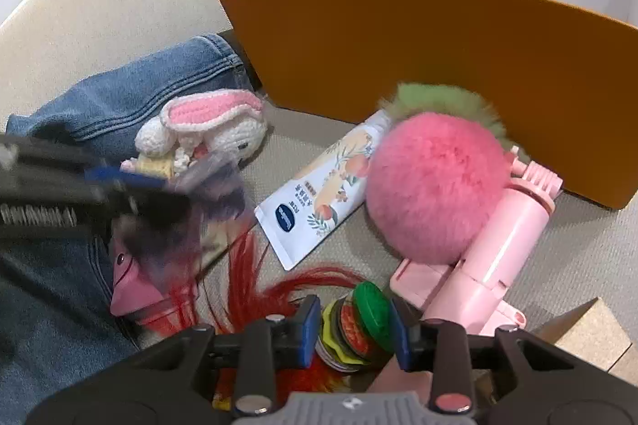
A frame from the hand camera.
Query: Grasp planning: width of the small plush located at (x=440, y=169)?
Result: 71 millimetres
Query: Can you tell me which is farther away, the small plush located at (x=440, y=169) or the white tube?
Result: the white tube
